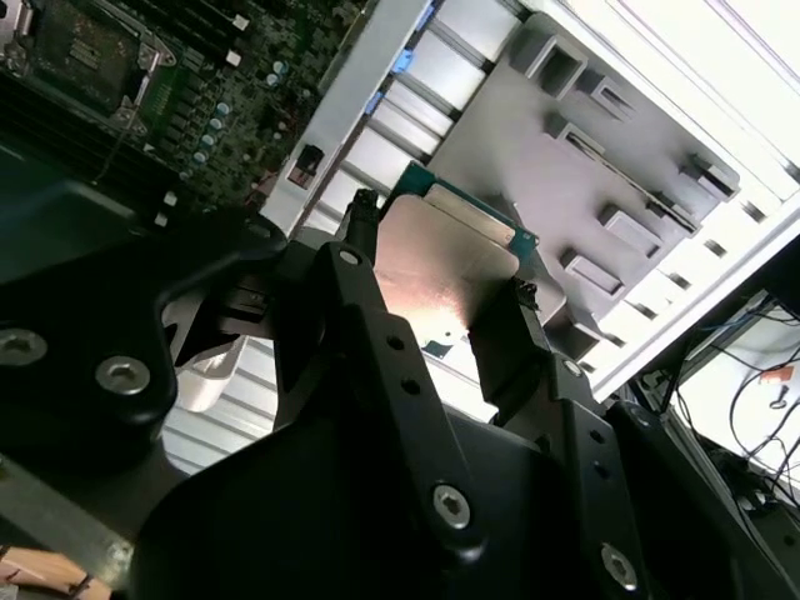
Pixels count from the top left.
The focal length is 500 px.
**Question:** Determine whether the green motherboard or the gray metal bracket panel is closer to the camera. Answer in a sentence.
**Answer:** It's the gray metal bracket panel.

